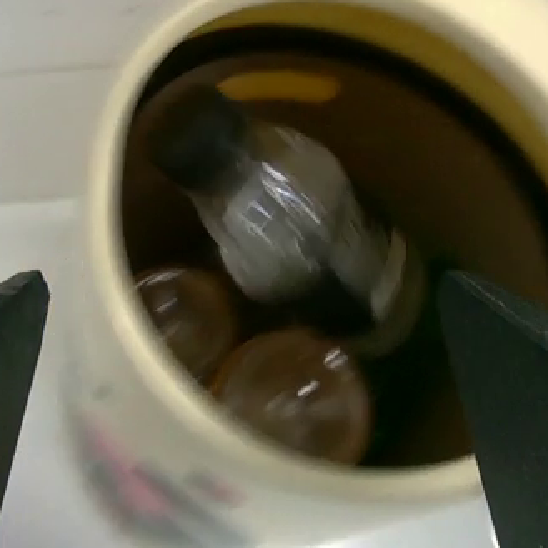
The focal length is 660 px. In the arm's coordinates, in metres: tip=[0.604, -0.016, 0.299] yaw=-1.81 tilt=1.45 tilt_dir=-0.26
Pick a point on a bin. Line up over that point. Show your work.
Bin: pixel (109, 214)
Going straight down, the gripper lands at: (142, 505)
Error right in the image ~ -0.033 m
Error up in the image ~ 0.032 m
Image right, in the arm's axes = (cos(yaw), sin(yaw)) = (cos(-1.81), sin(-1.81)) = (-0.237, -0.972)
Image up, in the arm's axes = (-sin(yaw), cos(yaw)) = (0.972, -0.237)
Move = error right * image right + error up * image up = -0.033 * (-0.237, -0.972) + 0.032 * (0.972, -0.237) = (0.039, 0.024) m
New position = tip + move = (0.604, -0.016) + (0.039, 0.024) = (0.643, 0.008) m
Length of the move = sqrt(0.039**2 + 0.024**2) = 0.046 m
Lined up before moving (within 0.02 m)? 0.046 >= 0.02, so no
